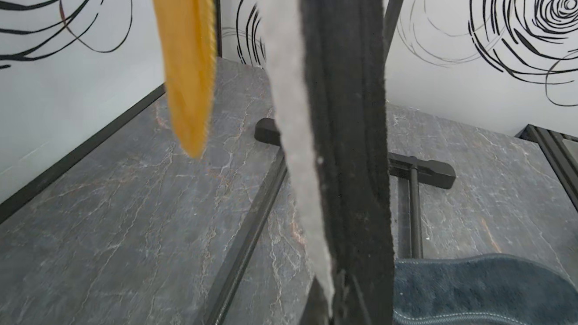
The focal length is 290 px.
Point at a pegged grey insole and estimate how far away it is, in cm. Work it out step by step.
Pixel: (500, 289)
Endpoints: (488, 322), (493, 254)
Apparent size = sqrt((493 - 488)**2 + (322 - 254)**2) = 68 px
Actual size ~ 7.6 cm
Depth = focal length * actual size / apparent size = 290 * 7.6 / 68 = 32.4 cm
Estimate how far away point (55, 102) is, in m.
0.385
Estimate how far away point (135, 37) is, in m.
0.498
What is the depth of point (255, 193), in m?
0.384
